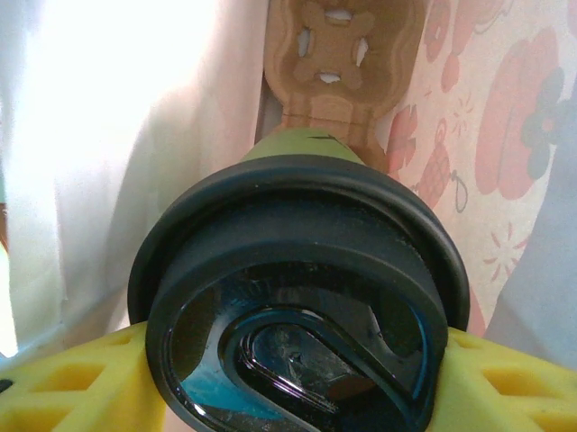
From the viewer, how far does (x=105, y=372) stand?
0.218 ft

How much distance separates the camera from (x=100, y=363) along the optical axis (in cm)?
7.0

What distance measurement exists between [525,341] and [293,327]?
75mm

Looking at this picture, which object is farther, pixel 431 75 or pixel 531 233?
pixel 431 75

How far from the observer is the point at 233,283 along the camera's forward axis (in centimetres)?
7.5

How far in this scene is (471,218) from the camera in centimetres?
14.6

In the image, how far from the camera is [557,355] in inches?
3.62

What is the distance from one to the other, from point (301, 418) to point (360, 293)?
3.8cm

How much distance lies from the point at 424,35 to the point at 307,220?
0.742 feet

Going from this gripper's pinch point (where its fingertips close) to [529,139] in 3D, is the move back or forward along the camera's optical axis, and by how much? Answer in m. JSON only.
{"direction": "forward", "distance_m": 0.021}

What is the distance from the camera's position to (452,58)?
0.608 feet

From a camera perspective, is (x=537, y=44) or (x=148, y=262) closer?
(x=148, y=262)

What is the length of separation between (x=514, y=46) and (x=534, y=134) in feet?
0.131

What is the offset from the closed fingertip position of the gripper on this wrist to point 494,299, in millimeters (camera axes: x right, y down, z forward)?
(71, -5, 29)

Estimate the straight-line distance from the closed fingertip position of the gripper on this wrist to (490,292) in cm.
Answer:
7.8

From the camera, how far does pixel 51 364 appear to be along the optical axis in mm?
70

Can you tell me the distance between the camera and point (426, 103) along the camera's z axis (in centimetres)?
21.7

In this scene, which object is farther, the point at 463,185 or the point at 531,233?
the point at 463,185

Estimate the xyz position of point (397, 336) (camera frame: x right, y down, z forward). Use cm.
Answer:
(2.4, 2.7, 7.8)

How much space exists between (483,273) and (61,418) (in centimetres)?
13.4

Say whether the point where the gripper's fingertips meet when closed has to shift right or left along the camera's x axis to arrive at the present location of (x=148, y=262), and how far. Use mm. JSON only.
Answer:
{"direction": "left", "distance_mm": 35}

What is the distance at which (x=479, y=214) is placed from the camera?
14.0cm

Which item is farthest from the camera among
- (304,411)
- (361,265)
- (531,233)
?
(531,233)

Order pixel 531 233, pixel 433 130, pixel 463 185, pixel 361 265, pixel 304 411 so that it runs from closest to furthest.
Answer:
pixel 361 265 → pixel 304 411 → pixel 531 233 → pixel 463 185 → pixel 433 130

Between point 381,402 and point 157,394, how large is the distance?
0.056m

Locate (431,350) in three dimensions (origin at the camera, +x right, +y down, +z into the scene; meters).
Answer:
(0.031, 0.030, 0.077)

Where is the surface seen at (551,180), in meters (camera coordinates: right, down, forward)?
(0.077, -0.010, 0.102)
